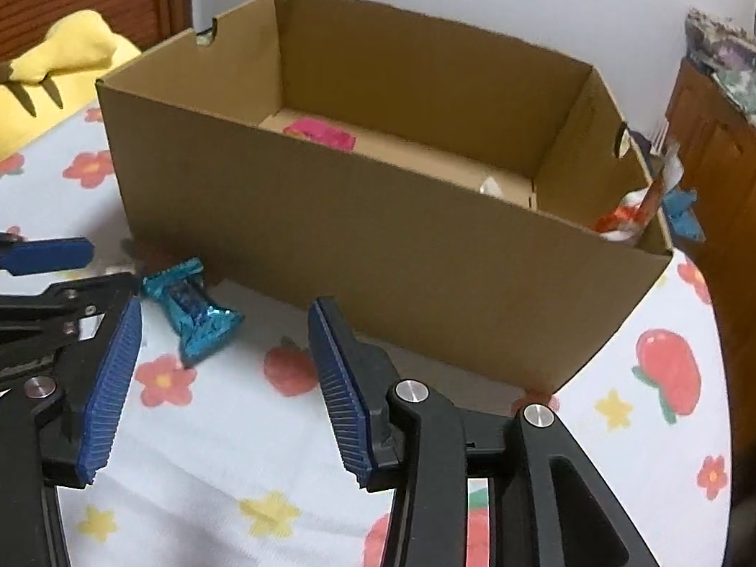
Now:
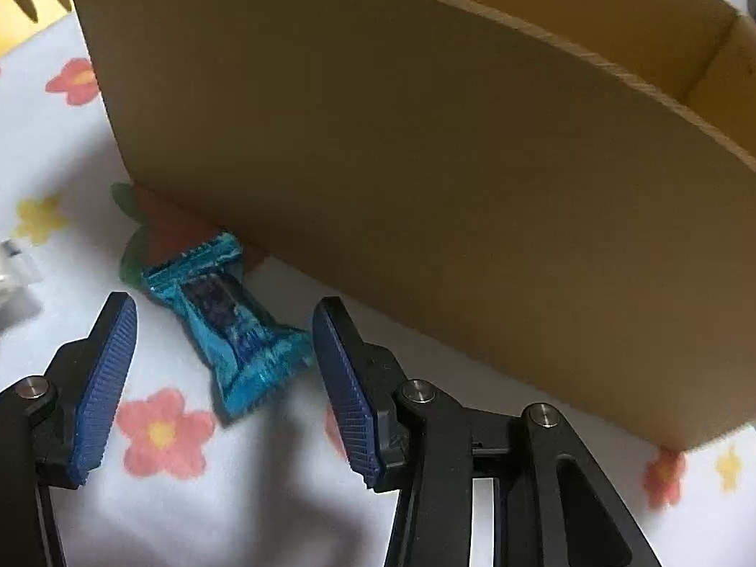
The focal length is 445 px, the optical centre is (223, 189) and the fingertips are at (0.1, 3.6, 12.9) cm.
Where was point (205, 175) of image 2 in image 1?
[183, 227]
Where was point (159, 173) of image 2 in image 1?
[152, 229]
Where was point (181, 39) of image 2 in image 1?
[170, 153]
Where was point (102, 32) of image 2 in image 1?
[123, 144]
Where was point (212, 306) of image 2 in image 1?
[182, 296]
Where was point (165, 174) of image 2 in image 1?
[156, 230]
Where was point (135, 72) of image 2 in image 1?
[142, 168]
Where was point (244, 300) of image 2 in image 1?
[203, 295]
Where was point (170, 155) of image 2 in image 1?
[161, 220]
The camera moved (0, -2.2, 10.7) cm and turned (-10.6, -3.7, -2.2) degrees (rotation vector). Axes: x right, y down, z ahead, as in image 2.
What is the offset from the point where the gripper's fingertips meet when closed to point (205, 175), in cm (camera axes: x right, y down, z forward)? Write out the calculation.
Match in image 1: (183, 227)
Lens distortion: small
Corrected for the turn = (183, 227) rotated by (10.6, 3.7, 2.2) degrees = (212, 143)
Disparity in y = 143 - 175 = -32 px
Pixels from centre = 143 - 189 = -46 px
Depth = (focal length * move down - pixels from centre * move ahead) / disparity = (445 * (-2.2) - (-46) * 10.7) / (-32) = (-979 - (-492.2)) / (-32) = -486.8 / (-32) = 15.2 cm
Right of the camera = (x - centre x) * depth / focal length = (205 - 223) * 15.2 / 445 = -0.6 cm
Down from the camera = (y - centre y) * depth / focal length = (175 - 189) * 15.2 / 445 = -0.5 cm
Offset = (right, down, depth) - fingertips = (-0.6, -0.5, 15.2) - (0.1, 3.6, 12.9) = (-0.7, -4.1, 2.3) cm
Between the fingers? no
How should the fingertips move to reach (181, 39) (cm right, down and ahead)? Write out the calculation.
Match in image 1: (170, 153)
Lens distortion: too large to triangulate
Depth by eye ≈ 11.6 cm
Right of the camera ≈ -1.2 cm
Down from the camera ≈ -4.1 cm
Offset = (right, down, depth) - fingertips = (-1.2, -4.1, 11.6) - (0.1, 3.6, 12.9) = (-1.3, -7.7, -1.3) cm
Between the fingers? no
